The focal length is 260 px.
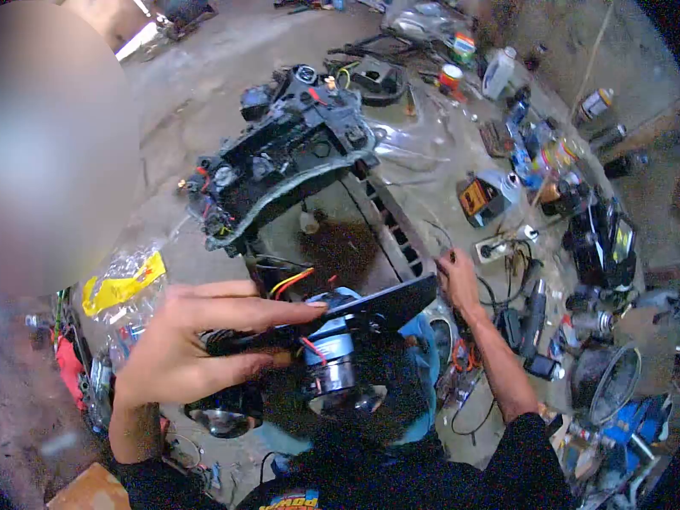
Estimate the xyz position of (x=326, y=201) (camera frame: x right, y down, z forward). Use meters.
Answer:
(-0.020, -0.083, 0.397)

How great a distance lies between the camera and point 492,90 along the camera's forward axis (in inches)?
27.64

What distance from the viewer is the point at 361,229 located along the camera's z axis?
0.385 meters

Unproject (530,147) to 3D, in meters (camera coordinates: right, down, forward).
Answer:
(0.623, -0.345, 0.624)

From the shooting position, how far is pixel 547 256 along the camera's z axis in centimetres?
64.4

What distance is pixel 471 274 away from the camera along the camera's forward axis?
556 millimetres

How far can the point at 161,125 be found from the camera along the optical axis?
0.787m

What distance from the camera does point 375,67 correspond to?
2.124 ft

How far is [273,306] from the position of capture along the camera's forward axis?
0.158 m

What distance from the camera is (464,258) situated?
0.570 meters

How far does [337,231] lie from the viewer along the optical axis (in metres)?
0.384

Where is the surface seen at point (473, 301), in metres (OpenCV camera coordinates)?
(0.295, 0.101, 0.518)
